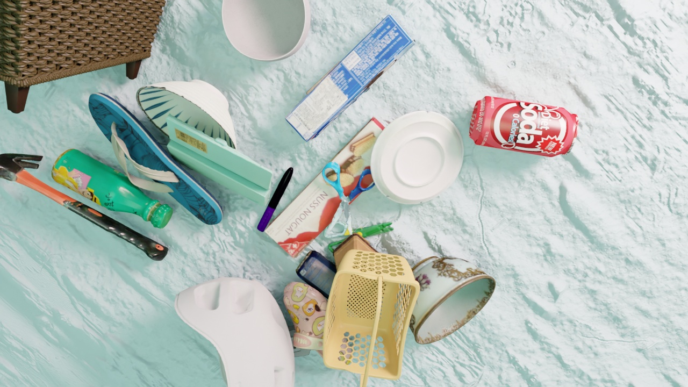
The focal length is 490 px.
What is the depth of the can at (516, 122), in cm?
73.7
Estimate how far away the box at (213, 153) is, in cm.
81.0
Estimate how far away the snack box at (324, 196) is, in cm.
82.8
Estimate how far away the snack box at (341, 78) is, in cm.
76.5
